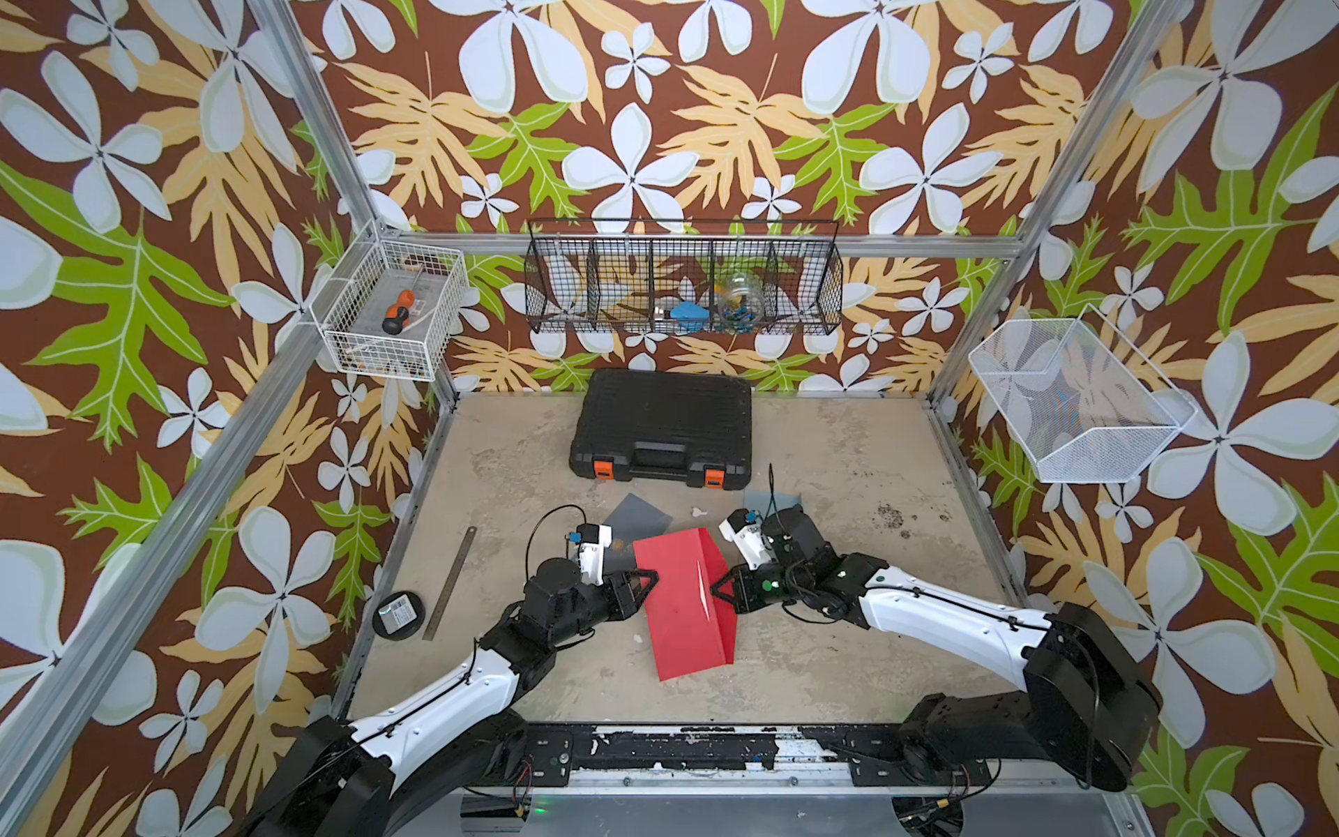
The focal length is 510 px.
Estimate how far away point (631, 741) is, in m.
0.778
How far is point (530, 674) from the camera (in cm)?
62.1
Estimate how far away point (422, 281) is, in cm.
92.8
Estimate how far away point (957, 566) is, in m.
0.960
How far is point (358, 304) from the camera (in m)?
0.857
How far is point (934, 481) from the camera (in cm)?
108.8
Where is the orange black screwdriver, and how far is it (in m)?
(397, 317), 0.808 m
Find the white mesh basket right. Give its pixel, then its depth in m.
(1084, 404), 0.825 m
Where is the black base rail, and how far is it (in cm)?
(624, 755), 76.5 cm
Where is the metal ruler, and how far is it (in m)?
(441, 605), 0.911 m
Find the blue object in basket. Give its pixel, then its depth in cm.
(691, 317), 95.9 cm
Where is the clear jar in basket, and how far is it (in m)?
(740, 299), 0.997 m
